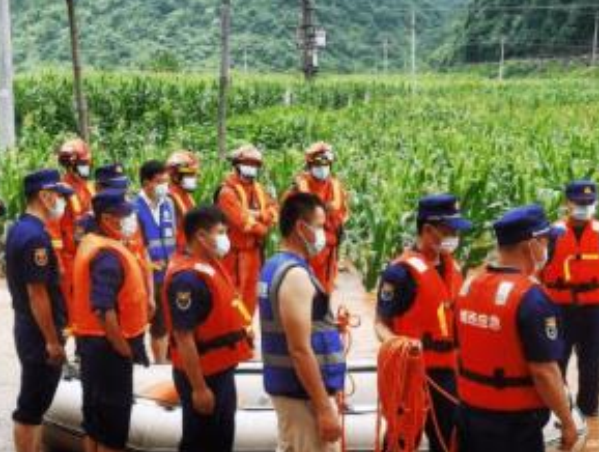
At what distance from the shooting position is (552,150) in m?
17.3

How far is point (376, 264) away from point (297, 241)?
766cm

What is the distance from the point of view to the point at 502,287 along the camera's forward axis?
4.52m

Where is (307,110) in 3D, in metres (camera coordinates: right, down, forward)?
(0.22, -3.74, 33.48)

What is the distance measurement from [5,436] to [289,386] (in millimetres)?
3033

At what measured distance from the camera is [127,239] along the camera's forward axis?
5.70m

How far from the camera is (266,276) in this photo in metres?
4.84

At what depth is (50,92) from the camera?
2998 cm

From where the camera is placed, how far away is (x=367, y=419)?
6.29 m

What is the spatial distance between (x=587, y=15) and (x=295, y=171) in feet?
188

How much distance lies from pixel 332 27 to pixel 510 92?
30.3 m

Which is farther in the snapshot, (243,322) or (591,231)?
(591,231)

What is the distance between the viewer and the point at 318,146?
356 inches

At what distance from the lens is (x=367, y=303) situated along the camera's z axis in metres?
12.0

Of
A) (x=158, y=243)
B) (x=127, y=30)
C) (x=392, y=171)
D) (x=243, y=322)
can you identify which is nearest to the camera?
(x=243, y=322)

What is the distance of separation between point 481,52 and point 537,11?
4.45m

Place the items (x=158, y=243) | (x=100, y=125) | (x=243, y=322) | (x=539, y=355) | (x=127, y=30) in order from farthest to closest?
(x=127, y=30) → (x=100, y=125) → (x=158, y=243) → (x=243, y=322) → (x=539, y=355)

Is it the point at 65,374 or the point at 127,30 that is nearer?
the point at 65,374

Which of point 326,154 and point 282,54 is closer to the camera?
point 326,154

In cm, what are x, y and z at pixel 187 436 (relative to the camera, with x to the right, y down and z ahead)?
(-61, 114, 529)

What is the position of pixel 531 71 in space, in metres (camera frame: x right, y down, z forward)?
(14.92, -9.87, 67.67)

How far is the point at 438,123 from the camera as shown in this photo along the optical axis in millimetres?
29638

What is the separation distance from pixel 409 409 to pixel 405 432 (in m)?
0.19
